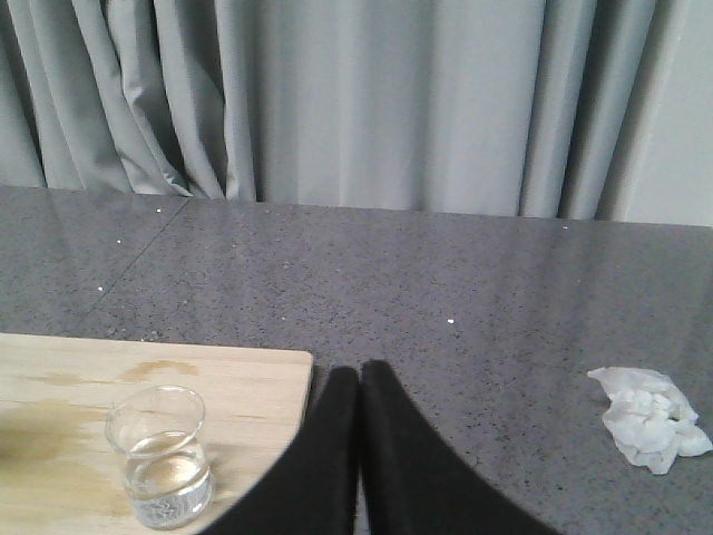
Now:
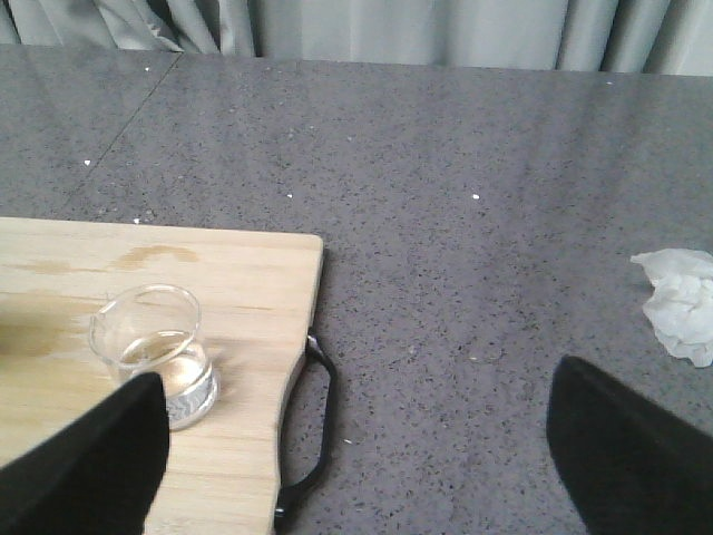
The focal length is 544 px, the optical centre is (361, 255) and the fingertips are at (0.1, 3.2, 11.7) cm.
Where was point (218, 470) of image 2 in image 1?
out of view
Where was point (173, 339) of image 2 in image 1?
[177, 438]
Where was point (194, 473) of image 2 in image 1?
out of view
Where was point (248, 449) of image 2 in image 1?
out of view
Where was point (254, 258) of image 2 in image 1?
[250, 371]
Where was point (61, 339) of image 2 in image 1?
[68, 444]
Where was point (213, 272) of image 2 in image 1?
[212, 384]
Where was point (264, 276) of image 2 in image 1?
[259, 388]
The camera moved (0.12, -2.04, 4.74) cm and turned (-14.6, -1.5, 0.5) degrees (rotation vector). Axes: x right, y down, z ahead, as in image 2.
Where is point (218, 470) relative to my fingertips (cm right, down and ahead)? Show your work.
In image 1: out of view, so can't triangulate
Estimated depth ≈ 26.2 cm
Right of the camera ≈ -6.8 cm
Down from the camera ≈ 10.2 cm
Offset = (right, down, depth) − fingertips = (-6.8, 10.2, 26.2) − (0.1, 3.2, 11.7) = (-6.9, 7.0, 14.5) cm
Would the fingertips close on that exact spot? no
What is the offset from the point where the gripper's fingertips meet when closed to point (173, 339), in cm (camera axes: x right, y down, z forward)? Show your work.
In image 1: (177, 438)
Lens distortion: small
Corrected for the turn = (177, 438) rotated by (14.6, 1.5, -0.5) degrees = (202, 294)
Parallax in y = 294 − 339 = -45 px
Pixels from centre = 294 − 255 = 39 px
Depth = (focal length × move down − pixels from centre × move ahead) / parallax = (544 × (-2.04) − 39 × 4.74) / (-45) = (-1109.76 − 184.86) / (-45) = -1294.62 / (-45) = 28.8 cm
Right of the camera = (x − centre x) × depth / focal length = (173 − 361) × 28.8 / 544 = -10.0 cm
Down from the camera = (y − centre y) × depth / focal length = (339 − 255) × 28.8 / 544 = 4.4 cm
Offset = (right, down, depth) − fingertips = (-10.0, 4.4, 28.8) − (0.1, 3.2, 11.7) = (-10.1, 1.2, 17.1) cm
Would the fingertips close on that exact spot? no
